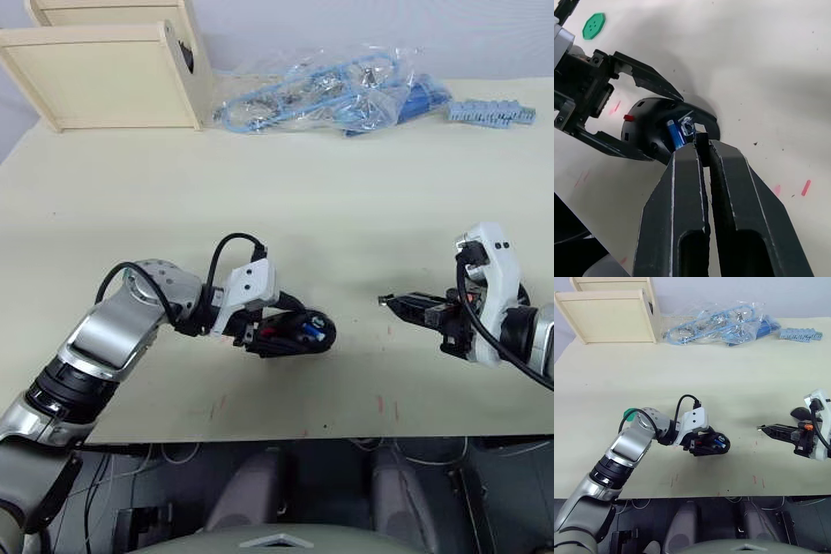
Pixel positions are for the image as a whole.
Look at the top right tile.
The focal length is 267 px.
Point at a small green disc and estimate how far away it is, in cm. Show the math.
Location: (594, 24)
Opposite edges: (586, 40), (600, 12)
Size in pixels = √((600 - 586)² + (40 - 12)²) = 31 px
True size ≈ 5.0 cm
Depth = focal length × true size / size in pixels = 267 × 5.0 / 31 = 43.1 cm
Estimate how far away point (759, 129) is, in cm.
20.8
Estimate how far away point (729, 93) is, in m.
0.24
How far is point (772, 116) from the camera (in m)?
0.20
